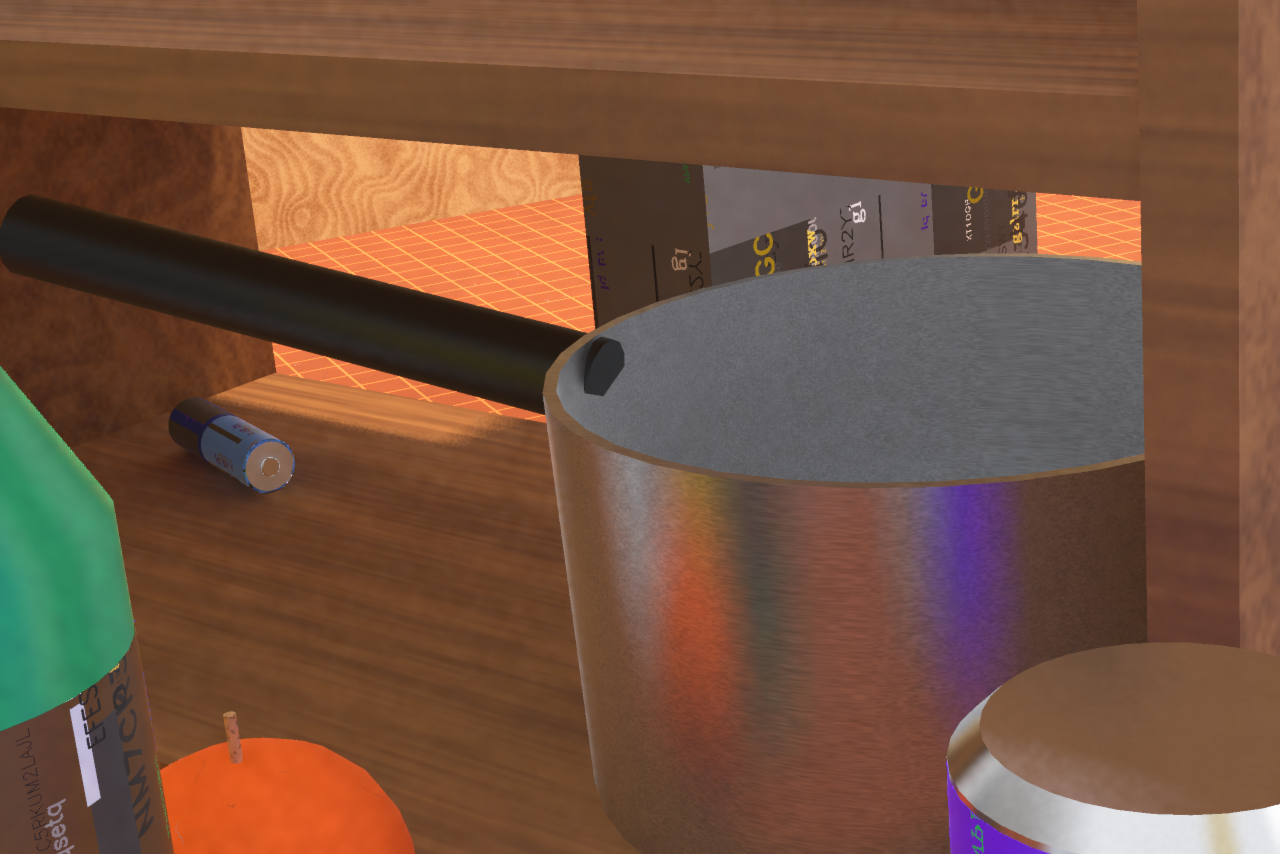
So how far away from us is the spot at 709,262 in this picture in centimeters? Answer in a sentence.
Seen from the camera, the spot at 709,262 lies at a depth of 72.4 centimetres.
Let me know the depth of the battery located at 232,445. (in centimeters) Answer in a sentence.
The photo places the battery located at 232,445 at a depth of 73.0 centimetres.
Guess how far the pot located at 751,588 is from the lens. (in centimeters) Answer in a sentence.
Looking through the camera, the pot located at 751,588 is about 42.9 centimetres away.
Tell me the distance between the battery located at 232,445 and the pot located at 751,588. (in centimeters) Answer in a sentence.
As the crow flies, the battery located at 232,445 to the pot located at 751,588 is 33.9 centimetres.
How far does the camera sit from the spot at 681,67 in centimeters? Answer in a sentence.
The estimated depth of the spot at 681,67 from the camera is 38.2 centimetres.
Between the spot at 881,490 and the spot at 1190,350, which is nearer the lens? Answer in a sentence.
Of the spot at 1190,350 and the spot at 881,490, the lower depth value goes to the spot at 1190,350.
Which lies at the greater depth: the spot at 94,186 or the spot at 770,599? Answer in a sentence.
Between the spot at 94,186 and the spot at 770,599, the object deeper in the scene is the spot at 94,186.
